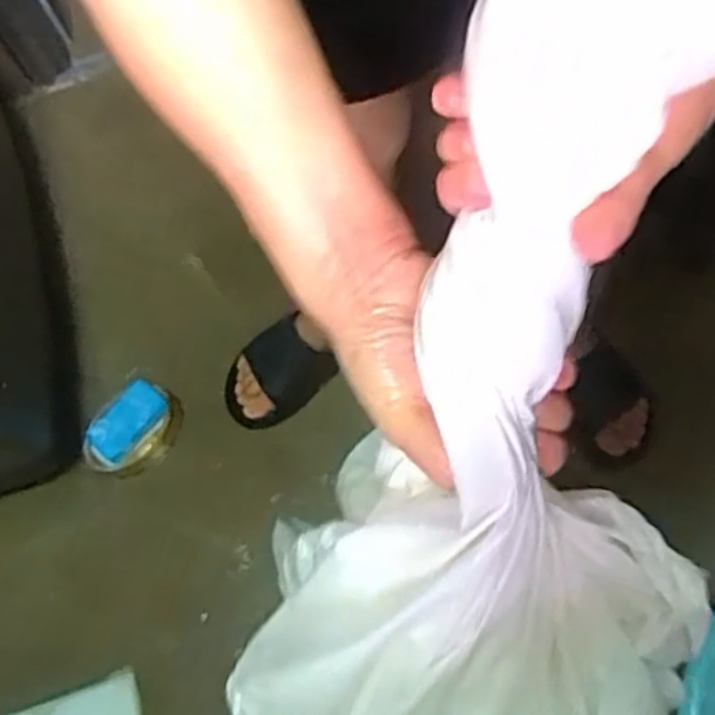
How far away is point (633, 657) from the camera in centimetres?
37.0

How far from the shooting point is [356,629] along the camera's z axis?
350 millimetres

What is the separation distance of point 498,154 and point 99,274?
1.074 m

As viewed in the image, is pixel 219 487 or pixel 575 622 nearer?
pixel 575 622

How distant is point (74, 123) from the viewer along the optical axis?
1321 millimetres

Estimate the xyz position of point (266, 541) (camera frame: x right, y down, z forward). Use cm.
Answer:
(-12.6, 25.5, 113.0)

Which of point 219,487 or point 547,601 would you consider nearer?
point 547,601

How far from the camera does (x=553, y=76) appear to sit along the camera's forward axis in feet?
0.889

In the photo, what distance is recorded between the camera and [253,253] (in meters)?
1.310

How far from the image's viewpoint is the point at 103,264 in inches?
50.10

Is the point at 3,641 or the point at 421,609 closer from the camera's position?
the point at 421,609

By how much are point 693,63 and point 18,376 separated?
111.7cm

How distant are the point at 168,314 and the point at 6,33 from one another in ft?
1.536

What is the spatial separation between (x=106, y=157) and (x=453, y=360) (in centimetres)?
113.5

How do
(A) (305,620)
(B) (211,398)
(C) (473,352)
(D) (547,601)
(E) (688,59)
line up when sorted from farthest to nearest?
(B) (211,398) → (A) (305,620) → (D) (547,601) → (C) (473,352) → (E) (688,59)

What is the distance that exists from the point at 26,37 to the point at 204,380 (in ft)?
1.917

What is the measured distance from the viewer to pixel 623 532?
348 millimetres

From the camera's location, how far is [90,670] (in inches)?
41.21

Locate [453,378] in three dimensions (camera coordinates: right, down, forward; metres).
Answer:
(0.037, 0.008, 0.314)

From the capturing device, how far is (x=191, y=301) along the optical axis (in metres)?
1.285

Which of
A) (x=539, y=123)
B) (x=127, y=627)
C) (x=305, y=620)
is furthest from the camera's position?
(x=127, y=627)

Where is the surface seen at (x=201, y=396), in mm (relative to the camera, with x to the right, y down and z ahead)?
(-229, 58, 1214)

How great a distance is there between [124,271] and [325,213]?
0.988 meters
